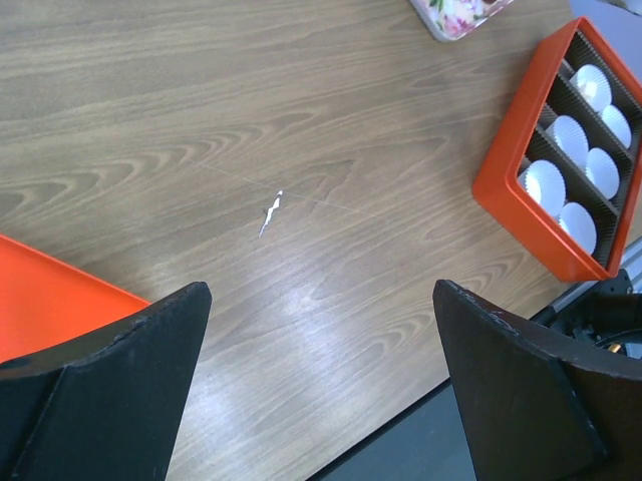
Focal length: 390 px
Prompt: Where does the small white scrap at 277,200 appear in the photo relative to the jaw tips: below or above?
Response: In the photo, the small white scrap at 277,200 is above the jaw tips.

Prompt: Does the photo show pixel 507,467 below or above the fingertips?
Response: In the photo, pixel 507,467 is below the fingertips.

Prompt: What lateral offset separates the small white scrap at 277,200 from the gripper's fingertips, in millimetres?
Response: Estimate: 41 mm left.

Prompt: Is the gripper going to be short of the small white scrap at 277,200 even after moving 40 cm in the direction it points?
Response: no

